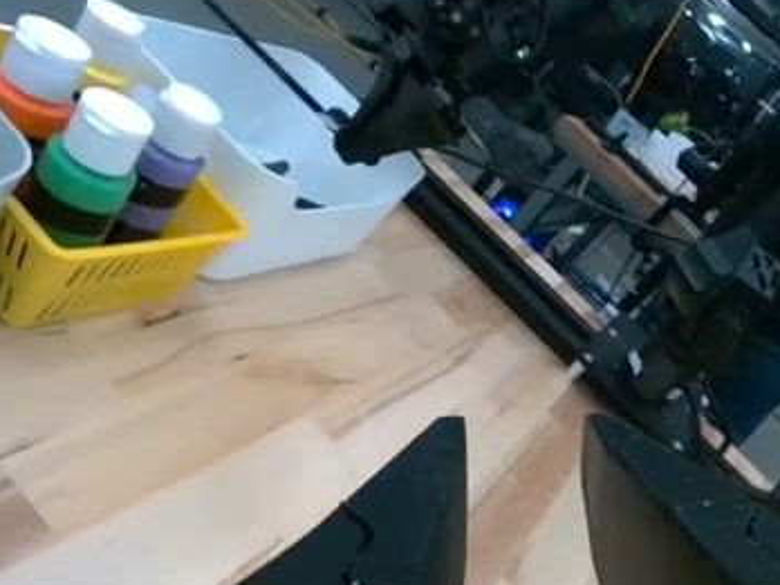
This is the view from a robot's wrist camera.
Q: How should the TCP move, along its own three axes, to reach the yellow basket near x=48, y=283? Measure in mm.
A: left by 174 mm, down by 25 mm and forward by 171 mm
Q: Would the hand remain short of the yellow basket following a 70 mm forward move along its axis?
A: yes
